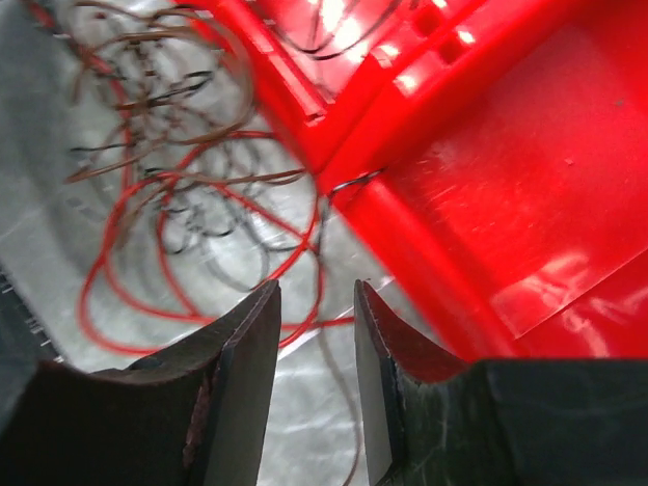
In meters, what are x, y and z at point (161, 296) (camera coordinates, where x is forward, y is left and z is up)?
(0.215, 0.085, -0.028)

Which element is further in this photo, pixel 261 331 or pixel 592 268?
pixel 592 268

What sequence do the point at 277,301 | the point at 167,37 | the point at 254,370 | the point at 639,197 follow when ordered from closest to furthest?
the point at 254,370 < the point at 277,301 < the point at 639,197 < the point at 167,37

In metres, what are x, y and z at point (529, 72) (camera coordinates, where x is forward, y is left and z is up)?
(0.173, -0.089, 0.074)

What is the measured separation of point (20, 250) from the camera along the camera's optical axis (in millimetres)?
228

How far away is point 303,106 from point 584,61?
12.2cm

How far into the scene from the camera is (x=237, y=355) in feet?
0.284

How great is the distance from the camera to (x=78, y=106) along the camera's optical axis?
21.4 centimetres

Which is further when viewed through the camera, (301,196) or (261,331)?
(301,196)

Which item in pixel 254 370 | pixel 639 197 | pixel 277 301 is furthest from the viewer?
pixel 639 197

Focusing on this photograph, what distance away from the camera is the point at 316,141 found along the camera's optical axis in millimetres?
147

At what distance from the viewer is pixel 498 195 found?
7.06 inches

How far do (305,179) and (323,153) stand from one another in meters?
0.049

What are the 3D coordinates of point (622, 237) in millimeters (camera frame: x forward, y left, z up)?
(171, -128, 2)

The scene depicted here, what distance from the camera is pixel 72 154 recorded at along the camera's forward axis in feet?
0.712

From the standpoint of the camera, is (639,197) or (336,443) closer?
(639,197)

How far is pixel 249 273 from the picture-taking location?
20.5 centimetres

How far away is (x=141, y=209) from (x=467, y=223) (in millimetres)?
162

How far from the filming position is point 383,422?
68 mm

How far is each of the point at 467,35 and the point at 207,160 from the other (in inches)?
5.46

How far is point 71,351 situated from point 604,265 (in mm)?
272

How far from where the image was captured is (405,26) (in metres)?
0.109

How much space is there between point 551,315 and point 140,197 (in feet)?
0.678
